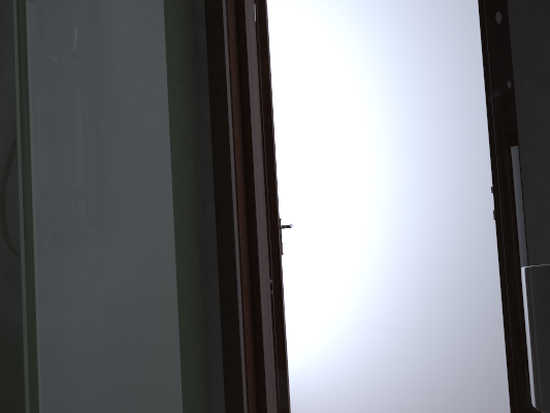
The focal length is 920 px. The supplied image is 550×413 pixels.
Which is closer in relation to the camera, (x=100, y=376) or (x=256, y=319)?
(x=100, y=376)

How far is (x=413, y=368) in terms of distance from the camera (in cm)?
395

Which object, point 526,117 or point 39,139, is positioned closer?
point 39,139

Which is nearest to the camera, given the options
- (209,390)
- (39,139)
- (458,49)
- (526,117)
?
(39,139)

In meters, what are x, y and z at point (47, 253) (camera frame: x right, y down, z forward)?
(-0.48, 0.10, 2.01)

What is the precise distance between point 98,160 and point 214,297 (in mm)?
583

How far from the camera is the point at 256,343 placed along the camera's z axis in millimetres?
2604

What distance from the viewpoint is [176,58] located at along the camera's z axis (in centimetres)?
257

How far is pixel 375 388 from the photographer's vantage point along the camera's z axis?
4018 mm

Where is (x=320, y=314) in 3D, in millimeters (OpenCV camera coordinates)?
(207, 490, 4154)

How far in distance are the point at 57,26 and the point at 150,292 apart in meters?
0.69

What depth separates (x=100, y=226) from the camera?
2187 millimetres

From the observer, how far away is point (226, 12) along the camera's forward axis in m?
2.65

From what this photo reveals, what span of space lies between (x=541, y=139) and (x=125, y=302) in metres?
1.09

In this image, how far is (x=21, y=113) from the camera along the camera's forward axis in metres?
1.96

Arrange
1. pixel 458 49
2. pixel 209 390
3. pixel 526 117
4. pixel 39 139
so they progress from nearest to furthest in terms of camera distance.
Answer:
1. pixel 39 139
2. pixel 526 117
3. pixel 209 390
4. pixel 458 49

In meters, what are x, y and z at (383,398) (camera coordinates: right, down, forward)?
(0.48, 0.84, 4.00)

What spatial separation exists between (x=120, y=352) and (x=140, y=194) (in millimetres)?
401

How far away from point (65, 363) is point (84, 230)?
0.30 meters

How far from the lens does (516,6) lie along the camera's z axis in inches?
88.9

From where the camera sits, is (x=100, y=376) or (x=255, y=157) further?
(x=255, y=157)

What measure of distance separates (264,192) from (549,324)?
1.74m

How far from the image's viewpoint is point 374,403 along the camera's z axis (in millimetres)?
4017
